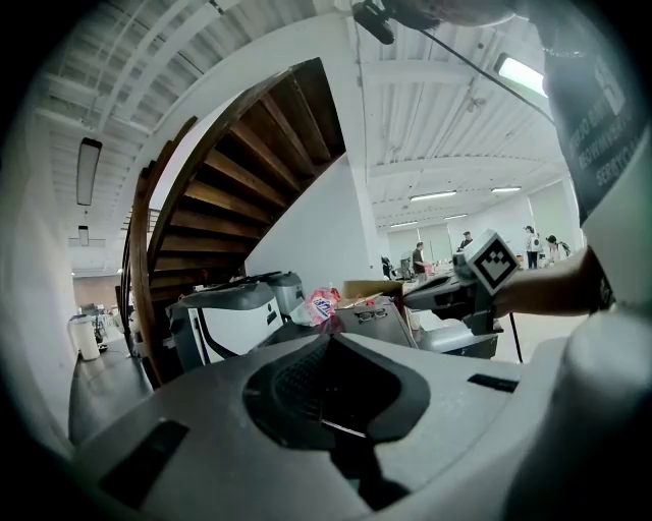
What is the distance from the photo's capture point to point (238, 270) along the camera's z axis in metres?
2.170

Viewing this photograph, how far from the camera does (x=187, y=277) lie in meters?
1.454

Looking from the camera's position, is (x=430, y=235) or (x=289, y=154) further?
(x=430, y=235)

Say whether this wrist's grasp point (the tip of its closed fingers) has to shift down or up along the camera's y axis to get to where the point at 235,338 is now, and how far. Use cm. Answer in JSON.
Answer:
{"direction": "down", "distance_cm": 35.3}

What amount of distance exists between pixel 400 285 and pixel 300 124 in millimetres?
1745

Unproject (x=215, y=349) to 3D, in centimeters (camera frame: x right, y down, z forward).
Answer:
(-60.3, 48.0, 64.5)

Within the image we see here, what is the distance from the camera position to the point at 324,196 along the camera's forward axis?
188.0 centimetres

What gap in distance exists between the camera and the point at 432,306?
0.741ft

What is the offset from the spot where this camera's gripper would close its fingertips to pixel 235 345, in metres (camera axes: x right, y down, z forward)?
(-0.487, 0.391, 0.557)

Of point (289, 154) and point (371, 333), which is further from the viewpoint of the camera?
point (289, 154)

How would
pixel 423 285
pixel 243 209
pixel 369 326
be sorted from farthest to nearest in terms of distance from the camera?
1. pixel 243 209
2. pixel 369 326
3. pixel 423 285

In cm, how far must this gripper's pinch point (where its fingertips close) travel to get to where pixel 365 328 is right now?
58.8

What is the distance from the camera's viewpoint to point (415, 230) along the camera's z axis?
192.18 inches

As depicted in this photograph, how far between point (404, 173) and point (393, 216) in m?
2.300

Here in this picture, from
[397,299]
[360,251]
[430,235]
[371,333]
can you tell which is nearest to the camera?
[371,333]

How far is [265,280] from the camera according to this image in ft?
4.689

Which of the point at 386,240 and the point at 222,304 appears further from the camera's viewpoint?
the point at 386,240

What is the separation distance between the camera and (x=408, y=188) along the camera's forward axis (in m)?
3.309

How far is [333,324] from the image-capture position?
2.393 feet

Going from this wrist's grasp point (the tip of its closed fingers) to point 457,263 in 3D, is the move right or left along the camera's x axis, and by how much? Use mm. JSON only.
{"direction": "right", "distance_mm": 216}

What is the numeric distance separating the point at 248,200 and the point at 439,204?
198.25 inches

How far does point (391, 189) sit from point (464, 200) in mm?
2846

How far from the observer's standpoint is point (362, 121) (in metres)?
1.117

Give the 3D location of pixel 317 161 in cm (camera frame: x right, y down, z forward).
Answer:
(-14.2, -123.5, 173.6)

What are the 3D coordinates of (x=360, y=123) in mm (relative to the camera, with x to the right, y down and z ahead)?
(292, -1271, 1145)

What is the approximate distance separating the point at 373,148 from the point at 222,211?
2.074 m

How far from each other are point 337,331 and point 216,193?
1.411 m
